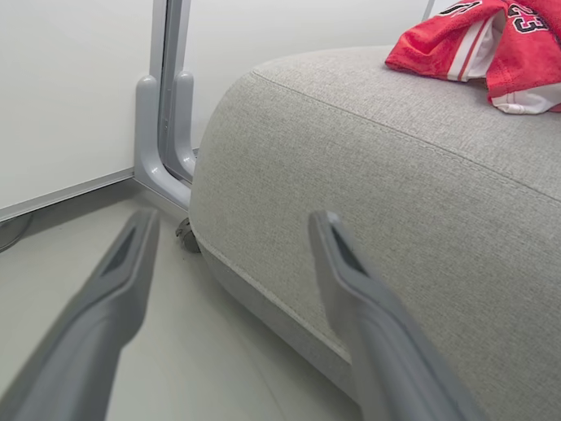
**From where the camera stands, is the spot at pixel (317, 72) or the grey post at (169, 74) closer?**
spot at pixel (317, 72)

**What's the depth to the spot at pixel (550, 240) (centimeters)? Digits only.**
26.9

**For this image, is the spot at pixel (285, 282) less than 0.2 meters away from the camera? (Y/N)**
N.

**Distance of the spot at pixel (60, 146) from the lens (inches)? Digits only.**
21.2

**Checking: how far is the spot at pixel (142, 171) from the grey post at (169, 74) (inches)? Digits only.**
6.8

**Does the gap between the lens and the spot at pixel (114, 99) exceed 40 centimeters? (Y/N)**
Y.

